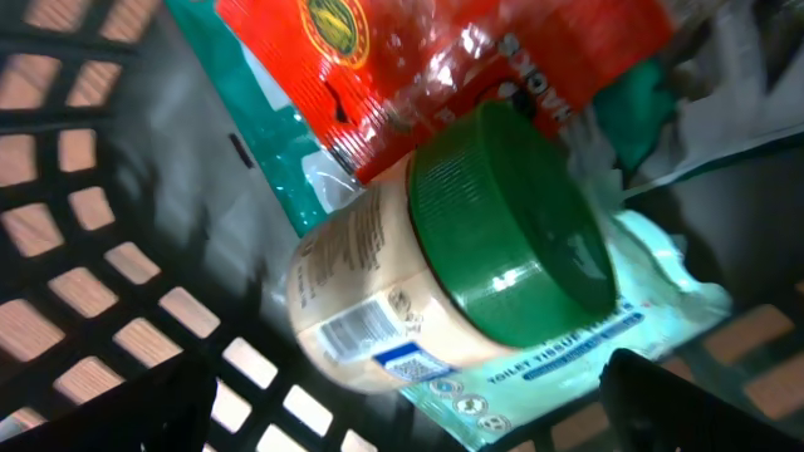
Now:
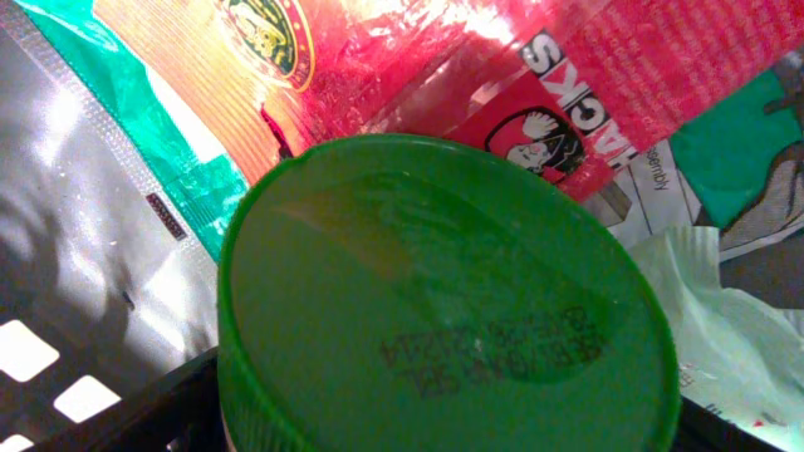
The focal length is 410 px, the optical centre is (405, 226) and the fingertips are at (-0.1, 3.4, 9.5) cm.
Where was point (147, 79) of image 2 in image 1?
[242, 54]
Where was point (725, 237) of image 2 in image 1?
[633, 177]
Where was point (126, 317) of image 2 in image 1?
[203, 248]
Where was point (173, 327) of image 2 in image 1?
[239, 254]
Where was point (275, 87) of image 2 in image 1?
[337, 65]
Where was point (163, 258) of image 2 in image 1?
[236, 199]
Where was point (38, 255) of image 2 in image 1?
[142, 196]
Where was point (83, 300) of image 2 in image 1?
[172, 234]
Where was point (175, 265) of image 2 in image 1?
[244, 206]
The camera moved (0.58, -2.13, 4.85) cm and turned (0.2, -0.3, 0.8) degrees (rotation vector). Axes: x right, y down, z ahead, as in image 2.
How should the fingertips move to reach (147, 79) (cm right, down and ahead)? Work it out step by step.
Match in image 1: (242, 54)
Lens distortion: small
Without the rotation = (242, 54) rotated by (-0.2, 0.3, -0.8) degrees = (242, 58)
Shift in x = 242 - 147 = 95 px
Pixels from centre = 242 - 405 = -163 px
Depth = (focal length * move right - pixels from centre * move ahead) / shift = (410 * 0.58 - (-163) * 4.85) / 95 = (237.8 - (-790.55)) / 95 = 1028.35 / 95 = 10.8 cm
Right of the camera = (x - centre x) * depth / focal length = (147 - 405) * 10.8 / 410 = -6.8 cm
Down from the camera = (y - centre y) * depth / focal length = (79 - 226) * 10.8 / 410 = -3.9 cm
Offset = (right, down, depth) - fingertips = (-6.8, -3.9, 10.8) - (-0.1, 3.4, 9.5) = (-6.7, -7.3, 1.3) cm
Would closing now pinch that exact spot? no
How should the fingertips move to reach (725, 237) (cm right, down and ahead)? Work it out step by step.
Match in image 1: (633, 177)
Lens distortion: small
Without the rotation = (633, 177) rotated by (-0.2, 0.3, -0.8) degrees = (635, 175)
Shift in x = 635 - 725 = -90 px
Pixels from centre = 635 - 405 = 230 px
Depth = (focal length * move right - pixels from centre * move ahead) / shift = (410 * 0.58 - 230 * 4.85) / (-90) = (237.8 - 1115.5) / (-90) = -877.7 / (-90) = 9.8 cm
Right of the camera ~ 7.8 cm
Down from the camera ~ 0.3 cm
Offset = (right, down, depth) - fingertips = (7.8, 0.3, 9.8) - (-0.1, 3.4, 9.5) = (7.9, -3.1, 0.3) cm
Would closing now pinch that exact spot? no
